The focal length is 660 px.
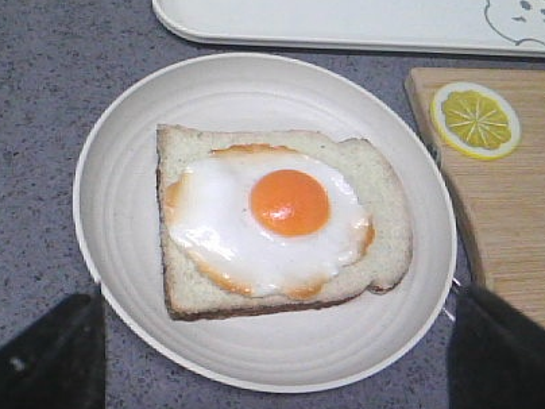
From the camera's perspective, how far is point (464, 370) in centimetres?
10.4

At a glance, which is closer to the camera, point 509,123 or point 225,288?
point 225,288

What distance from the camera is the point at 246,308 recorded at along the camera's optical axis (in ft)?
1.035

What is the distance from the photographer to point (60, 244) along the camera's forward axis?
0.328 meters

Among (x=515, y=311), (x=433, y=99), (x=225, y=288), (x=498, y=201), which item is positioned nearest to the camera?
(x=515, y=311)

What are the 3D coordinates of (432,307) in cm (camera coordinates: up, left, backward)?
(-5.1, -7.9, -33.0)

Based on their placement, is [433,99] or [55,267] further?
[433,99]

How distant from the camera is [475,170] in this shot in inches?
15.43

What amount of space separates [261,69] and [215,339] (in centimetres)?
16.4

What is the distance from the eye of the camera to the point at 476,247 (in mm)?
367

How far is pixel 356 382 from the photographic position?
0.324 metres

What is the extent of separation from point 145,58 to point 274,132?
0.100 m

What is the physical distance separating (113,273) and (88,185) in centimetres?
4.7

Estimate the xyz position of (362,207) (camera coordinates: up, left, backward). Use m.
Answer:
(-0.001, -0.048, -0.352)

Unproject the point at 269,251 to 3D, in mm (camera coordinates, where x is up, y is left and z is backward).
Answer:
(-23, 2, -324)

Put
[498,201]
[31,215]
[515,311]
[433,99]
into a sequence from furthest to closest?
[433,99] > [498,201] > [31,215] > [515,311]

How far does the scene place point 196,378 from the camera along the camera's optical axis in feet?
1.014

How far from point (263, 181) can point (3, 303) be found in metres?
0.136

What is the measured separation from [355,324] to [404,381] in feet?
0.116

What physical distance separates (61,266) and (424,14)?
313 millimetres

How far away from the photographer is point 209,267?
0.315m

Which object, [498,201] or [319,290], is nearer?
[319,290]

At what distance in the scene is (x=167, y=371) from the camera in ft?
1.009
